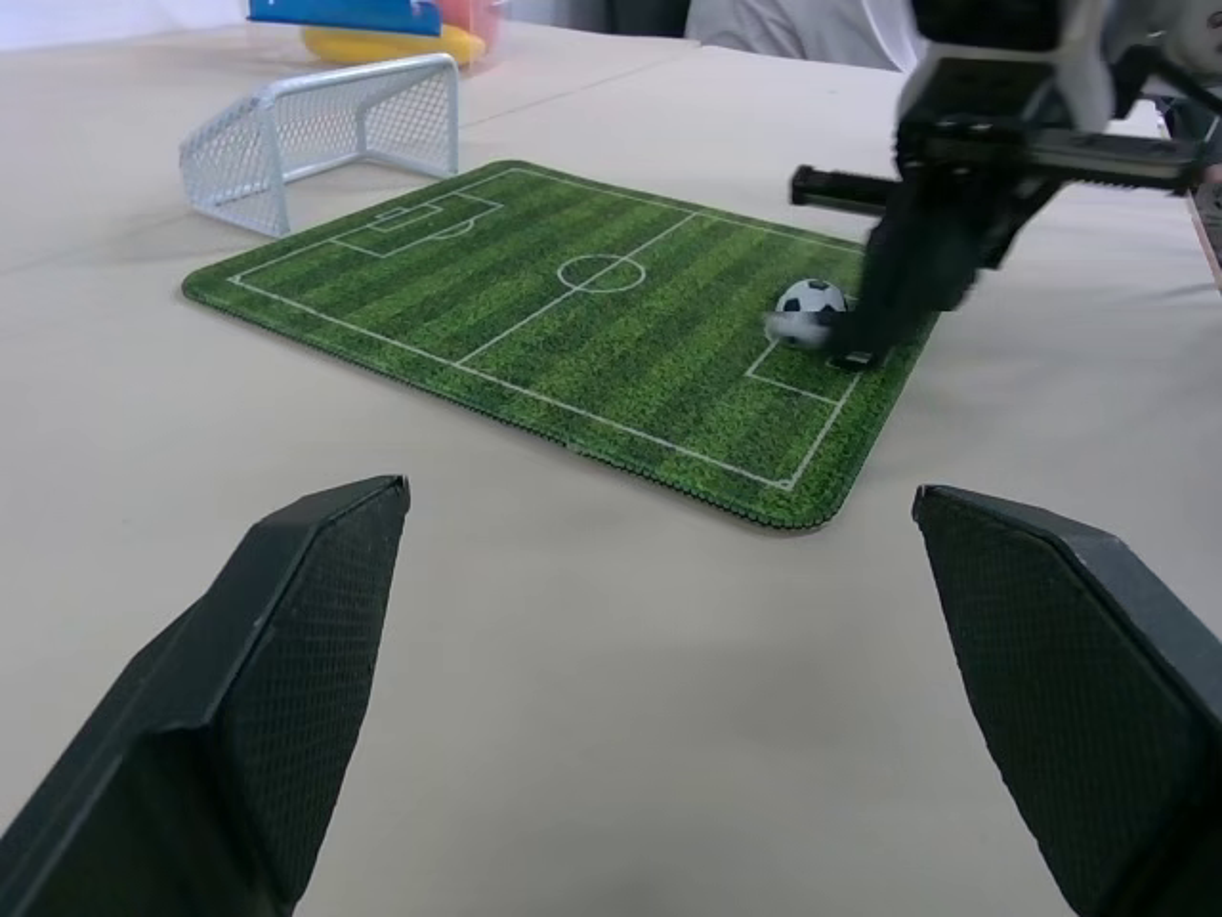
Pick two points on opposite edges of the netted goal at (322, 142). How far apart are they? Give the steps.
True span ~ 12.7 cm
Opposite edges: (184, 192), (457, 95)
Apparent span = sqrt((457 - 184)**2 + (192 - 95)**2) = 290 px
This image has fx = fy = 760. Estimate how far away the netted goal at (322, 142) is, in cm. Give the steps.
Depth = focal length * true span / apparent span = 760 * 12.7 / 290 = 33.3 cm
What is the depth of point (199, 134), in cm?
28.5
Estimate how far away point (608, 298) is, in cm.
27.0
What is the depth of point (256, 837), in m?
0.06
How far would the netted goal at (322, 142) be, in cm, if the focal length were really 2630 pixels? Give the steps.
Depth = focal length * true span / apparent span = 2630 * 12.7 / 290 = 115.2 cm
